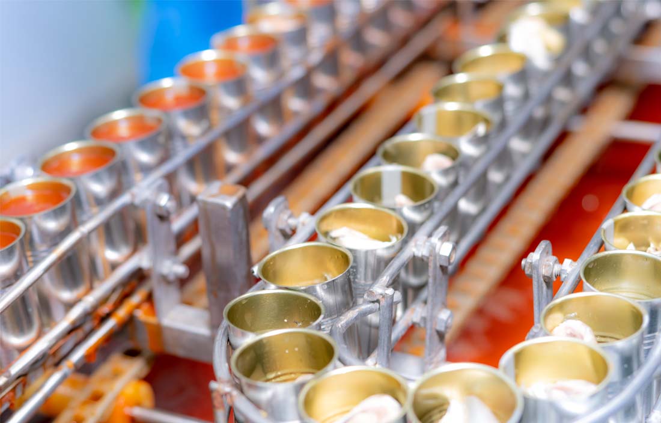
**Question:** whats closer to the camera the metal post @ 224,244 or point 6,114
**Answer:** I'd say the metal post @ 224,244.

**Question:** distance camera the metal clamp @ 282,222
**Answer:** 0.778 meters or so.

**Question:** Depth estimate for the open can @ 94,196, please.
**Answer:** The open can @ 94,196 sits about 0.824 meters away.

